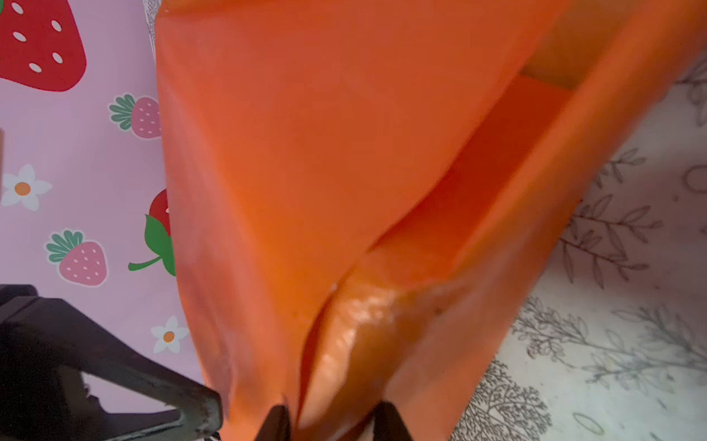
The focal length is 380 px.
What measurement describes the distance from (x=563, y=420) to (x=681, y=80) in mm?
93

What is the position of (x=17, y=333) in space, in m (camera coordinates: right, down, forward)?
(-0.120, 0.038, 0.128)

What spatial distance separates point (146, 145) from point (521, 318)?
658 millimetres

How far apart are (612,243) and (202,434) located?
14.5 cm

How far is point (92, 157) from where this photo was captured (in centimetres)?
57.6

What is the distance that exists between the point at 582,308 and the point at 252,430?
0.356ft

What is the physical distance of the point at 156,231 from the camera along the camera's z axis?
2.092 ft

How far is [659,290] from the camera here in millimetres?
92

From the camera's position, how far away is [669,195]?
0.285ft

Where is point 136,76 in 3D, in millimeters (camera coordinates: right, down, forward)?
(-362, -225, 602)

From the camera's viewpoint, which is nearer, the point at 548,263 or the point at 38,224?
the point at 548,263

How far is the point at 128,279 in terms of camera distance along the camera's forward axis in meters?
0.617

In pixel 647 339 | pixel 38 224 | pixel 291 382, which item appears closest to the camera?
pixel 291 382

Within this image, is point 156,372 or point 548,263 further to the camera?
point 156,372

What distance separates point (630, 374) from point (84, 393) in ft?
0.615

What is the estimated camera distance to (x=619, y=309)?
0.328ft

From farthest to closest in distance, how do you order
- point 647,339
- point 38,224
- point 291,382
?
point 38,224
point 647,339
point 291,382

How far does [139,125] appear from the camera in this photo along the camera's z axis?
61.0 centimetres

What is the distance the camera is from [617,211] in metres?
0.096

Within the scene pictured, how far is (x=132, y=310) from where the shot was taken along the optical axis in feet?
2.049

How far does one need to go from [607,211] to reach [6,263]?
0.716m

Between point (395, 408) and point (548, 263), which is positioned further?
point (548, 263)

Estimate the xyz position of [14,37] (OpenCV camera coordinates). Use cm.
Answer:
(-49.2, -24.9, 51.3)
